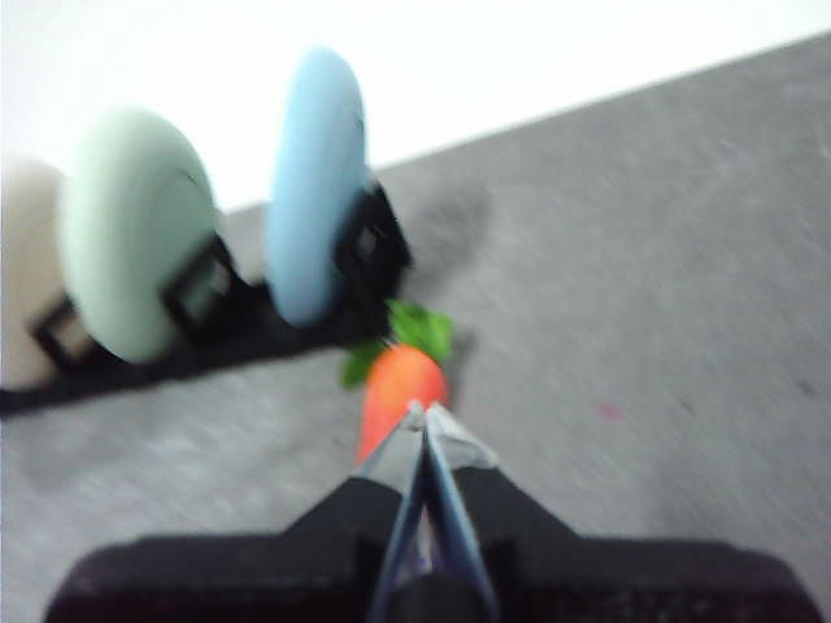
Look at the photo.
Need depth of the carrot at (400, 390) from the camera. [mm] 320
Figure out whether the carrot at (400, 390) lies left or right of the hand. left
